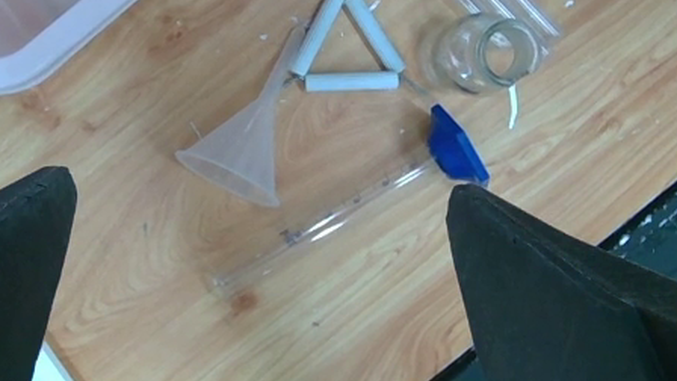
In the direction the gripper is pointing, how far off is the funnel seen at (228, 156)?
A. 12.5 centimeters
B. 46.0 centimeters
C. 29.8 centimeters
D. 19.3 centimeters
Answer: A. 12.5 centimeters
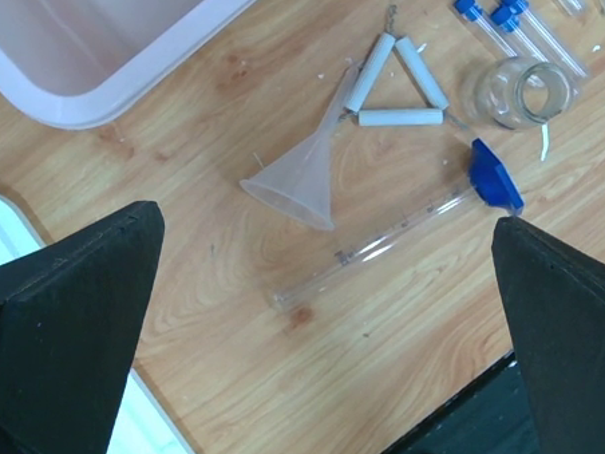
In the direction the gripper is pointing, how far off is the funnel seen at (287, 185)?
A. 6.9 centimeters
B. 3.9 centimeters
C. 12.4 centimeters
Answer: C. 12.4 centimeters
